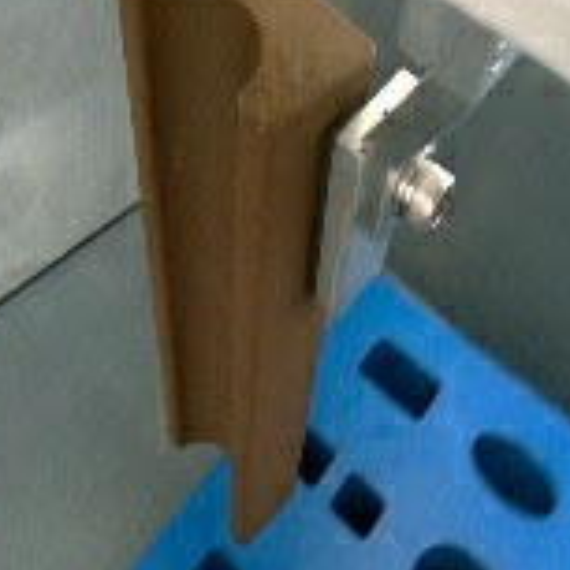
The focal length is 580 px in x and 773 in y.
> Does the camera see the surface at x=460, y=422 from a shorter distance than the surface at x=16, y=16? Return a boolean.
True
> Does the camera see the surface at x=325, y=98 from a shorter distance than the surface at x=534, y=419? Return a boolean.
True
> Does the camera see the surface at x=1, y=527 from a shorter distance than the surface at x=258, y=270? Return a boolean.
False
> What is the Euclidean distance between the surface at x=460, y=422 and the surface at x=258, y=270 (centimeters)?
~24 cm
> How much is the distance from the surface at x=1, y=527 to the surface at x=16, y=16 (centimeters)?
~29 cm
